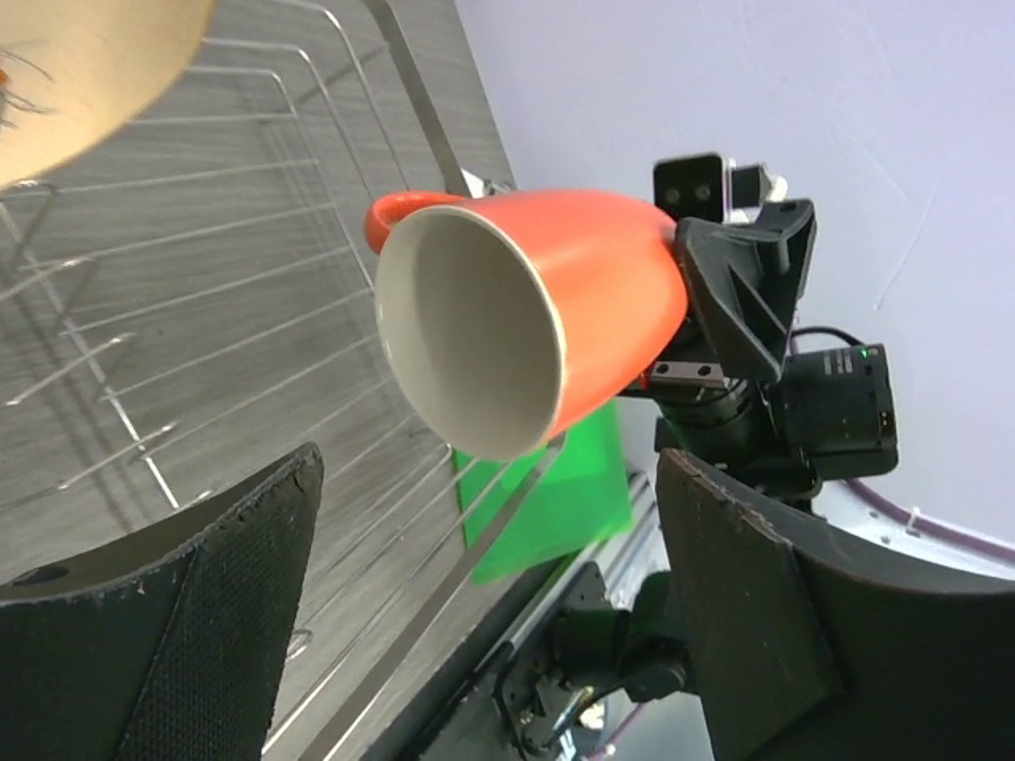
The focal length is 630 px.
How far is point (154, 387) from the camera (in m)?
0.307
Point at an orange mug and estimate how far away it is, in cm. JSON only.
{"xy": [487, 297], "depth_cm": 20.1}
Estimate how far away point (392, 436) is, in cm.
43.9
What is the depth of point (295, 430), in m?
0.372
